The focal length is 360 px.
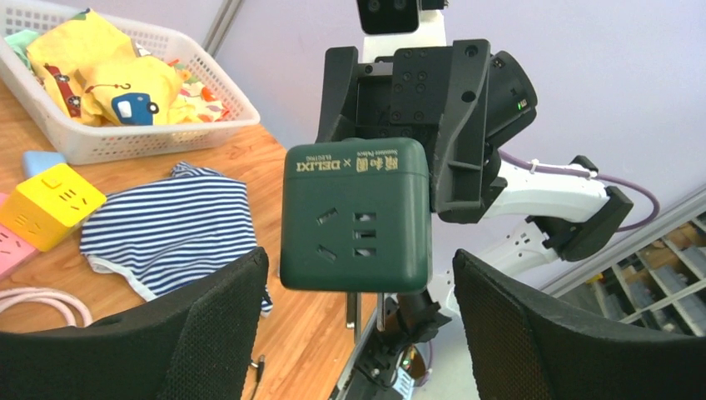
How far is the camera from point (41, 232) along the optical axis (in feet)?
1.204

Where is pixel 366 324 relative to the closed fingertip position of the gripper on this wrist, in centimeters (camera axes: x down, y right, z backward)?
(20.1, 1.4, -50.5)

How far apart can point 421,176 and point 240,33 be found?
3.041ft

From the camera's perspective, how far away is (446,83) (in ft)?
0.745

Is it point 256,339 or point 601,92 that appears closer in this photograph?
point 256,339

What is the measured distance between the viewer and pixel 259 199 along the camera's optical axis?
707mm

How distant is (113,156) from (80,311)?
0.801 feet

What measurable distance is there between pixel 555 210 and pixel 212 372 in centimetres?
45.7

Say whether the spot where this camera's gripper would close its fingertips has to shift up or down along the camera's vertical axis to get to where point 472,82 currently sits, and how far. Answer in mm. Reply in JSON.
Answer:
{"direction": "up", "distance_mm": 86}

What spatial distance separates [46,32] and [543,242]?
2.628 feet

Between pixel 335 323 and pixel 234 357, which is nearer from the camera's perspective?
pixel 234 357

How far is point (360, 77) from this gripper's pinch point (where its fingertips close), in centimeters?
14.6

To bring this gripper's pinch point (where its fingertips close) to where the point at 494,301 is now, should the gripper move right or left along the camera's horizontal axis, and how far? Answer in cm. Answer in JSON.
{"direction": "right", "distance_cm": 3.6}

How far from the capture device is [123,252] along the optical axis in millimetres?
457

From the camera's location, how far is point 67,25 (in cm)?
53.5

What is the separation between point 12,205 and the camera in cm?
35.2

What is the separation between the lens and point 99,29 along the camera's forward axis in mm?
553

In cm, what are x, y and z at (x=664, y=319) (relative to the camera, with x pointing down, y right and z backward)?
(130.4, 343.9, -399.9)

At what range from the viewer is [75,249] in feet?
1.416

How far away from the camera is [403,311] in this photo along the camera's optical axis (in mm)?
603

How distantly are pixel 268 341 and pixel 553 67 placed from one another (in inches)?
27.47

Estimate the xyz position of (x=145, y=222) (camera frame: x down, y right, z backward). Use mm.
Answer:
(26, -295, -491)

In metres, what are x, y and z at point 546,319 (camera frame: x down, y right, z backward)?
(0.024, 0.038, -0.073)

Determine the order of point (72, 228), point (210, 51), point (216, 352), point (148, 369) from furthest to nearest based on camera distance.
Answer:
1. point (210, 51)
2. point (72, 228)
3. point (216, 352)
4. point (148, 369)

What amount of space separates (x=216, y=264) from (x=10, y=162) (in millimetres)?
281

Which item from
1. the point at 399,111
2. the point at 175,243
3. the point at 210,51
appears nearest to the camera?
the point at 399,111
